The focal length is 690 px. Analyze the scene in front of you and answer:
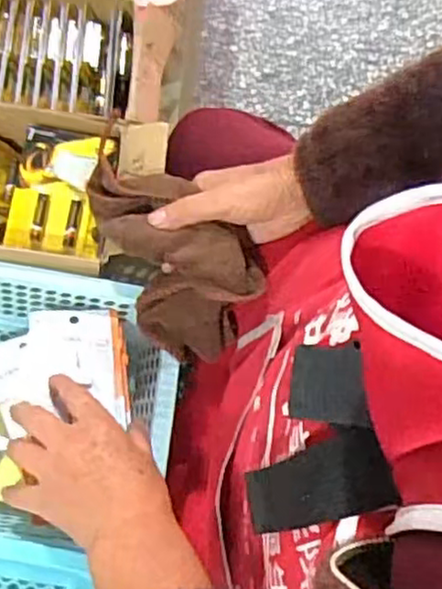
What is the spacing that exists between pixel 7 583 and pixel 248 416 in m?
0.27

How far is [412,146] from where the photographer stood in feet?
1.46

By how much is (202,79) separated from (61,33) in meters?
0.59

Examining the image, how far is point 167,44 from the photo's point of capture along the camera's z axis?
0.70 m

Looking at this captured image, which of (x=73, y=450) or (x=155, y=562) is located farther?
(x=73, y=450)

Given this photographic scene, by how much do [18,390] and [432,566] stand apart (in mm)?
449

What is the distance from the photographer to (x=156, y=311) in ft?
1.84

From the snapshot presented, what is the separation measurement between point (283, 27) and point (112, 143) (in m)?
0.80

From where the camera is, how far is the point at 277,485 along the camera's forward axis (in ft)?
1.13

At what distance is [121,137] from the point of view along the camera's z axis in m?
0.60

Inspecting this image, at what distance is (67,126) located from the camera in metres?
0.62

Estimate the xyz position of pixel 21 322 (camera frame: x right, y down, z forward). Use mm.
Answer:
(-185, 25, 630)

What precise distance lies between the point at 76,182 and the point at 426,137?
31.5 centimetres

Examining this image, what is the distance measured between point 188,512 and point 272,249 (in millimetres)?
281

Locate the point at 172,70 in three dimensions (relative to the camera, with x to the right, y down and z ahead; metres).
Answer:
(-0.053, -0.243, 0.730)

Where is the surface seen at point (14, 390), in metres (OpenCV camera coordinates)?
(-0.177, 0.081, 0.585)

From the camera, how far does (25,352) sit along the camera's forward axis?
60.3 cm

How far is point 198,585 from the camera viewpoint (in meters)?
0.39

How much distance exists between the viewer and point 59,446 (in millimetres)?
478
